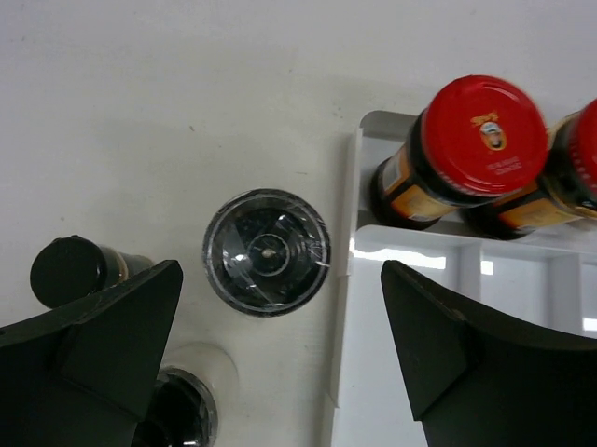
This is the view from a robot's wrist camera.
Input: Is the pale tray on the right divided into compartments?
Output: Yes, it is.
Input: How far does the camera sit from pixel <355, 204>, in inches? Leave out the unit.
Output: 10.8
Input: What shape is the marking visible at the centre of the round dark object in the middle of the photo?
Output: Circle
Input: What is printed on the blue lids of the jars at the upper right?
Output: The lids are red, not blue.
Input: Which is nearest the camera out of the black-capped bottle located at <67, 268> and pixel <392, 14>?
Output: black-capped bottle located at <67, 268>
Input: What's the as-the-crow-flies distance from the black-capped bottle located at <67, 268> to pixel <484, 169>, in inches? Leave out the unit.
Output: 8.9
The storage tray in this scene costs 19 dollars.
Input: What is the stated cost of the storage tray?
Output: 19 dollars
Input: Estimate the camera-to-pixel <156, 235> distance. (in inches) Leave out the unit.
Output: 12.1
